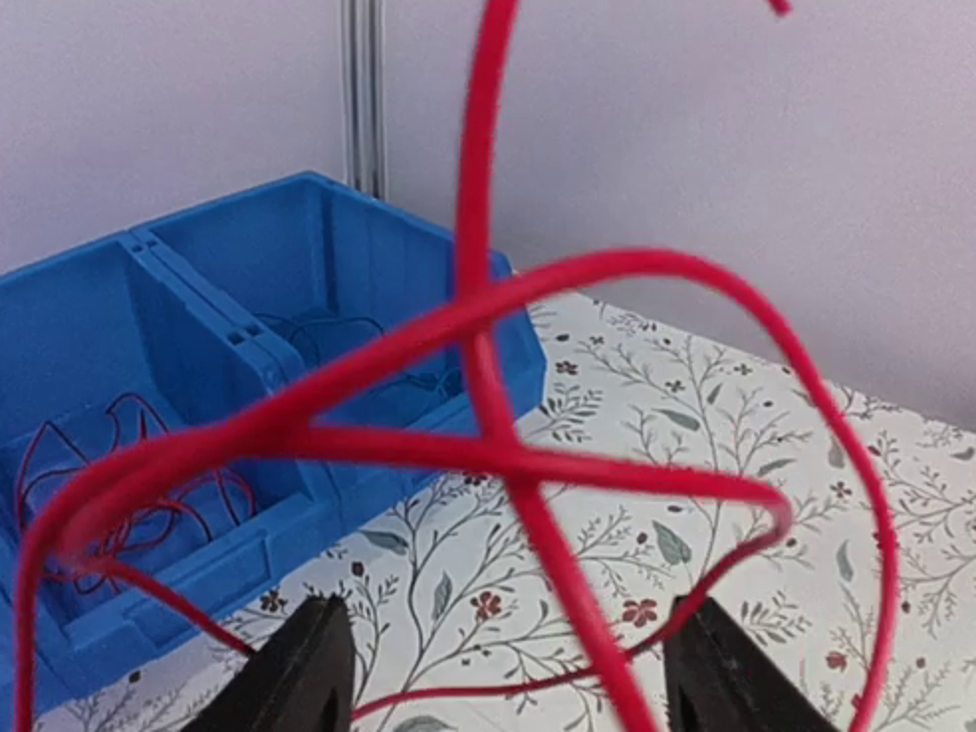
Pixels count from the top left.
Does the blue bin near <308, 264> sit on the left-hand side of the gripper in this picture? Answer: Yes
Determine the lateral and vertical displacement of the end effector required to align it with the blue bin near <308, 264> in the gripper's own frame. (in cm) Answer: Left: 16 cm / down: 12 cm.
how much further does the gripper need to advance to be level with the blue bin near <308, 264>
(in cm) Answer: About 40 cm.
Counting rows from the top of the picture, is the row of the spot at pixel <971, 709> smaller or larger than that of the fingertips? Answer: Larger.
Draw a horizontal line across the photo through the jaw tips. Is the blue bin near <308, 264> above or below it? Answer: Above.
